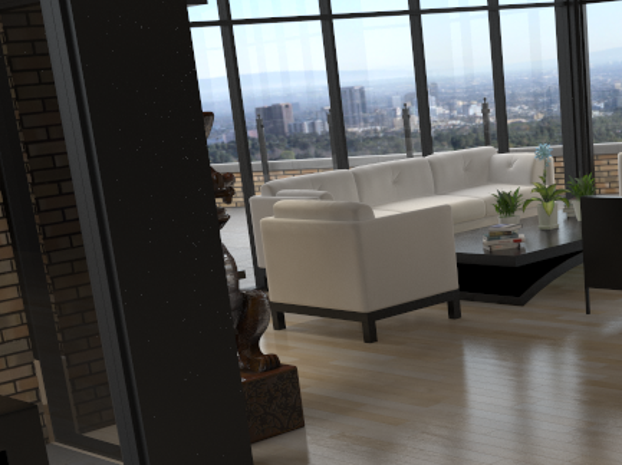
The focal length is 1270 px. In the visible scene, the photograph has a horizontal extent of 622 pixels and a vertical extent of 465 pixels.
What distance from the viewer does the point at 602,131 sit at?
12725mm

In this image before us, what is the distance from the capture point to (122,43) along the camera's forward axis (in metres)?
5.01

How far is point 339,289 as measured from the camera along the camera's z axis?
8.05 metres

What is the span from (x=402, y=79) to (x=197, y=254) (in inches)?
253

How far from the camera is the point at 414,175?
10971mm

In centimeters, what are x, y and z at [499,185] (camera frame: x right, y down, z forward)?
(164, -41, 1123)

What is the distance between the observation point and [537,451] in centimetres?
535

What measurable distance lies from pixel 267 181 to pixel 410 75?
5.88 feet

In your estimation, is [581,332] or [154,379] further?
[581,332]

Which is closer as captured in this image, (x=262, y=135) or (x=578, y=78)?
(x=262, y=135)

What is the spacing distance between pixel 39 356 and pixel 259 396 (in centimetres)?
136

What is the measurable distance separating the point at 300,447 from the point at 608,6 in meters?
7.94

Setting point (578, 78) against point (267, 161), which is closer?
point (267, 161)

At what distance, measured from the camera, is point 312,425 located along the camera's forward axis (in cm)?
618

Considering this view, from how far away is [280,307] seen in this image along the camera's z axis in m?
8.59

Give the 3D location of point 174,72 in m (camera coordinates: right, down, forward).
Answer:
(-0.51, -0.59, 5.15)

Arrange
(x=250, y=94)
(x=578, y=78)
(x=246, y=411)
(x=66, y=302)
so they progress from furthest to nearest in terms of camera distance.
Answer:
(x=578, y=78)
(x=250, y=94)
(x=246, y=411)
(x=66, y=302)

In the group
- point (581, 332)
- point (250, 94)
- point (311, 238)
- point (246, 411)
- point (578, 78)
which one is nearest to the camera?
point (246, 411)

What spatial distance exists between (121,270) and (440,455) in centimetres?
157

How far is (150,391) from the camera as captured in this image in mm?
5091

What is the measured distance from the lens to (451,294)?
8.35 meters

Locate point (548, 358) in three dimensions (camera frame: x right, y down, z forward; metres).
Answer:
(1.32, 0.68, 7.02)

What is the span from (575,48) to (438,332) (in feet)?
17.9
